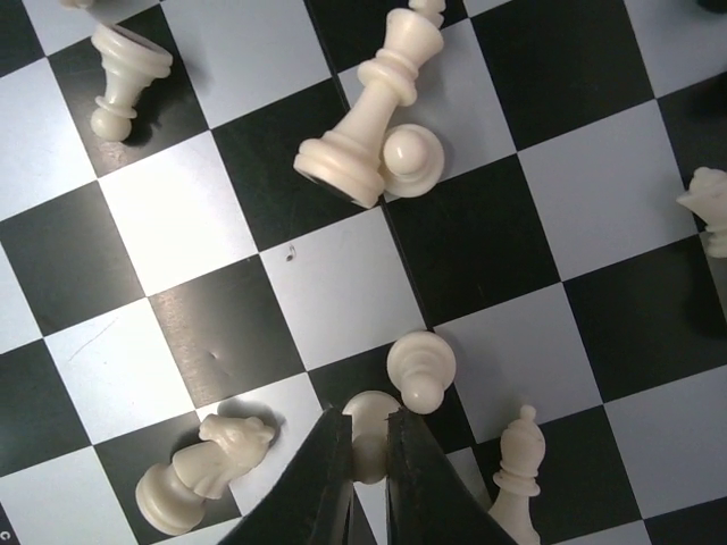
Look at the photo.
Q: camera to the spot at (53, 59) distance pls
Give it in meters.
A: approx. 0.107m
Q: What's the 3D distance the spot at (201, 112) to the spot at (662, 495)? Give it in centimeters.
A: approx. 14.5cm
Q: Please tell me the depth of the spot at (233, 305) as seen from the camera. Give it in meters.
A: approx. 0.111m
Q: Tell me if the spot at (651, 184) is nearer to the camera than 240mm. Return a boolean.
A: true
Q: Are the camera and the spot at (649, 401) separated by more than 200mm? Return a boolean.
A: false
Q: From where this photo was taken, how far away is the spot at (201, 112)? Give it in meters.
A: approx. 0.106m
